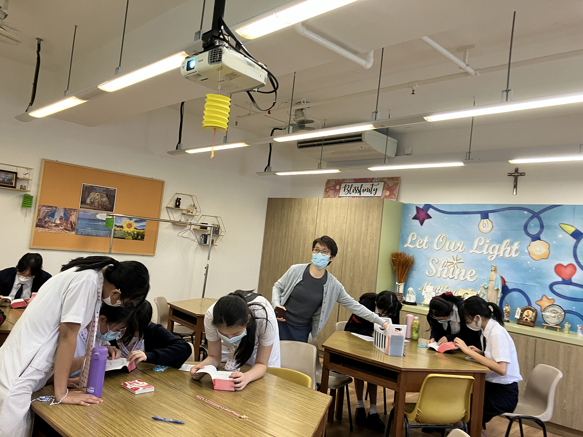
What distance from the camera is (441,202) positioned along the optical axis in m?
6.12

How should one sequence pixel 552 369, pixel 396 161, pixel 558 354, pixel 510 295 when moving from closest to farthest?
pixel 552 369 → pixel 558 354 → pixel 510 295 → pixel 396 161

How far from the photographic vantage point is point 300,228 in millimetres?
7254

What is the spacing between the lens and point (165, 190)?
669cm

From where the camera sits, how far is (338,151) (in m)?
6.59

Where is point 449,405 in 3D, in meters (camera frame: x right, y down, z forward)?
(1.10, 1.31, 2.93)

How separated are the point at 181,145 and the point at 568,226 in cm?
544

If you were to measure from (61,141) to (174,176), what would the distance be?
1.70 meters

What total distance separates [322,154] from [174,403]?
17.5ft

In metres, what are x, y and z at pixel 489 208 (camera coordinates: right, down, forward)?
(2.66, -0.14, 5.63)

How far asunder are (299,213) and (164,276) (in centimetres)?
247

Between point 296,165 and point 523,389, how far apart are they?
17.2ft

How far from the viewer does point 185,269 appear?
273 inches

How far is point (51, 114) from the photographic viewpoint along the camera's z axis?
5219 millimetres

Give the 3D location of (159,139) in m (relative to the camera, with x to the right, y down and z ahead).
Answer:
(-2.08, -1.24, 6.62)

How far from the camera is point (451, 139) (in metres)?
6.05

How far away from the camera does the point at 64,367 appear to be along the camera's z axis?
178 cm

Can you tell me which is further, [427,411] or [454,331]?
[454,331]

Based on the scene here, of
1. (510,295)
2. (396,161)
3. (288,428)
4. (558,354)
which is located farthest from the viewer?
(396,161)

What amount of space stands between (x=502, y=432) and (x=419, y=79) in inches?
146

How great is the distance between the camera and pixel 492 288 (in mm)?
5391

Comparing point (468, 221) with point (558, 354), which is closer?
point (558, 354)

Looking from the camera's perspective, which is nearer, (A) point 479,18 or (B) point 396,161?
(A) point 479,18
